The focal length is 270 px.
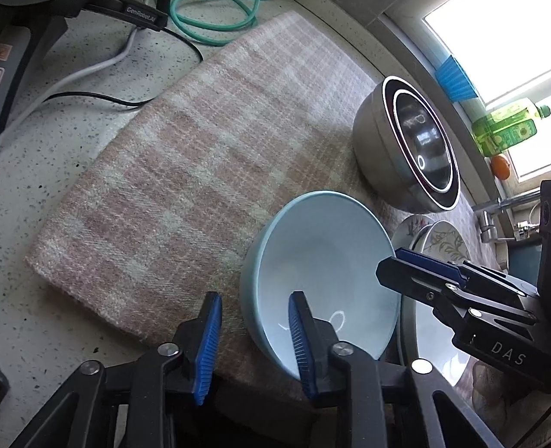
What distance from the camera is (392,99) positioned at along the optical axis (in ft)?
0.682

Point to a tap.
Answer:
(489,234)

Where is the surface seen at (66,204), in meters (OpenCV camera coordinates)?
(-0.120, -0.012, 0.118)

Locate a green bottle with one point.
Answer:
(507,125)

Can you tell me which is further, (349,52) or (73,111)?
(349,52)

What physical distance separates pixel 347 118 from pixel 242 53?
135 mm

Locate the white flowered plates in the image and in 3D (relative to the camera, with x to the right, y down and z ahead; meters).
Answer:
[433, 245], at (0.175, 0.023, 0.256)

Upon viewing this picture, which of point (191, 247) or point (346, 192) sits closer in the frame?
point (191, 247)

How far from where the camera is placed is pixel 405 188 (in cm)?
20.6

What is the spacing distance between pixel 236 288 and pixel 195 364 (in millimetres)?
99

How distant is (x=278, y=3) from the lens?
14.01 inches

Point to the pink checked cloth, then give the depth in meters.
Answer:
[191, 168], 0.171 meters

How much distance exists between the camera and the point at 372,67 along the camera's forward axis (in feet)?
1.479

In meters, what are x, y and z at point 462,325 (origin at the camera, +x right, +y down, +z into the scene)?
(0.093, 0.048, 0.099)

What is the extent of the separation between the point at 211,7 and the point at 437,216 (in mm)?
438

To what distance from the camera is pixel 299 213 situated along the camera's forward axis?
151mm

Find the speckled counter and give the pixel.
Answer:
[1, 245]

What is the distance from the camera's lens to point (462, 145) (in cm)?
51.4

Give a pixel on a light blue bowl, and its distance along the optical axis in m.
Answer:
(321, 271), 0.175 m

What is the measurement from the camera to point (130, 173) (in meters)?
0.146

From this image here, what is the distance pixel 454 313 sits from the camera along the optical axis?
0.108m

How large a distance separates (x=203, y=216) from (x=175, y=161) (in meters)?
0.042

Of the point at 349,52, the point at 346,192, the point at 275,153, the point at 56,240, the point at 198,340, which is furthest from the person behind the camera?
the point at 349,52
